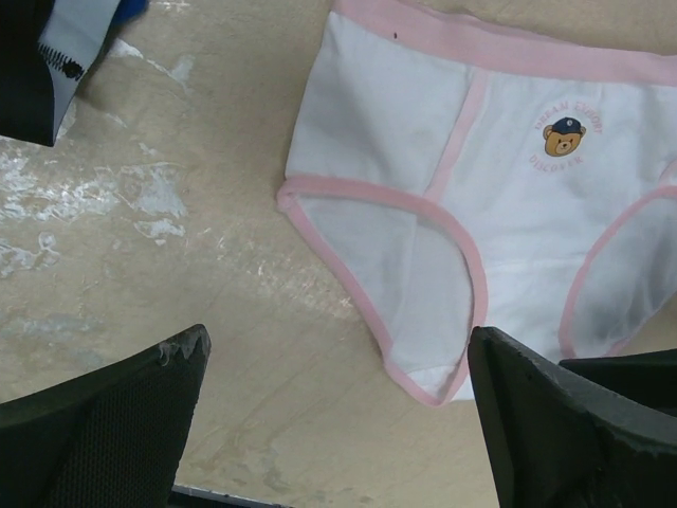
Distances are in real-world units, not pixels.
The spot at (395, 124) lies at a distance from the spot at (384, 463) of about 0.219 meters.
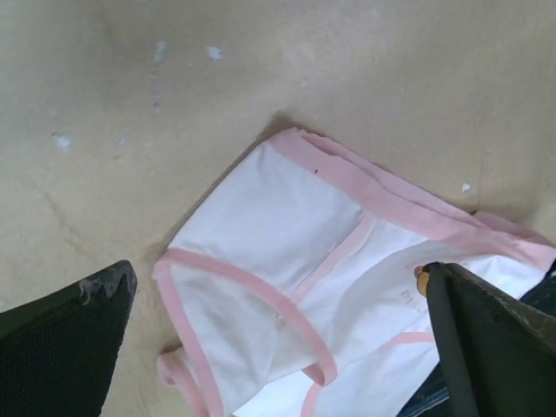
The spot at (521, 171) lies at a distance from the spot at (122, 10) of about 0.235 meters.
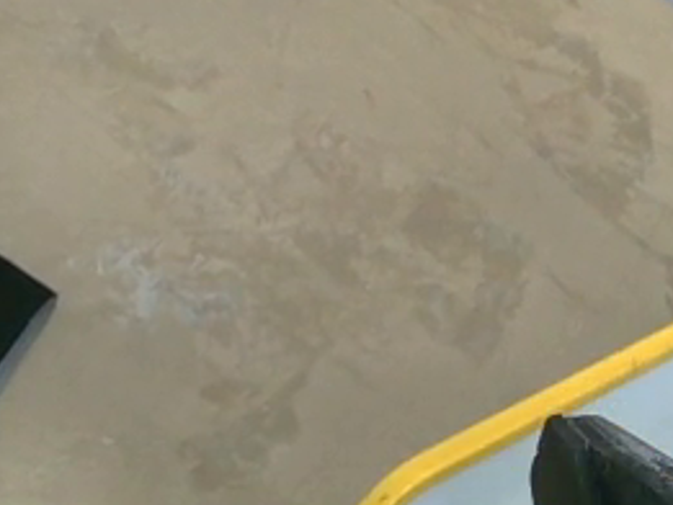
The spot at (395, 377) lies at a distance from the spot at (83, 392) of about 0.147 meters.
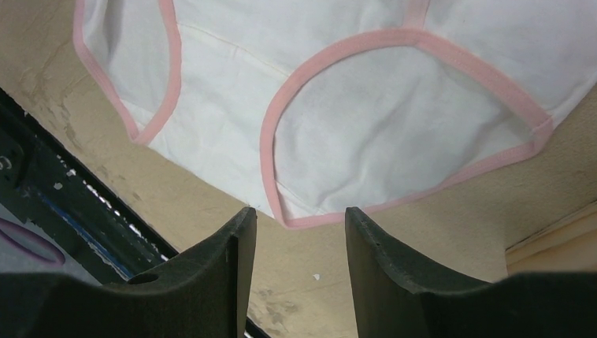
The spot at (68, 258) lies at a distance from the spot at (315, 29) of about 0.357 meters.
